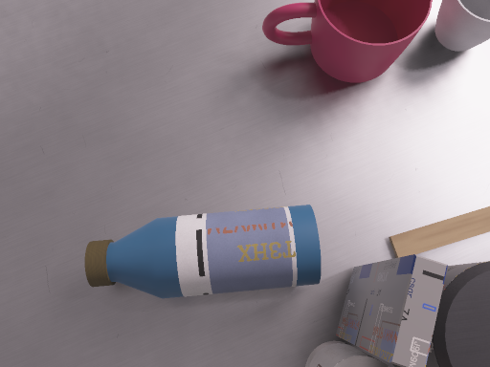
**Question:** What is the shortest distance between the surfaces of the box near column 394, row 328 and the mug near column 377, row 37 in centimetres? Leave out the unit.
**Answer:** 14

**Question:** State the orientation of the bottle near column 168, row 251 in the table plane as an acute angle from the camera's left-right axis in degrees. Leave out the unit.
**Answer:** 5

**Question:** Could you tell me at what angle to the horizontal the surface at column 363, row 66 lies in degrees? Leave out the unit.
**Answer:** 86

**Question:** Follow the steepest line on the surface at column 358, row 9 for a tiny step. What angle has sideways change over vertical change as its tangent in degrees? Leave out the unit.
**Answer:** 90

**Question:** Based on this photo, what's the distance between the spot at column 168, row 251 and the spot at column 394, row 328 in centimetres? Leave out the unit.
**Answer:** 14

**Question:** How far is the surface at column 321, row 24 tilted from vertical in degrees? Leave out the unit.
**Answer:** 2

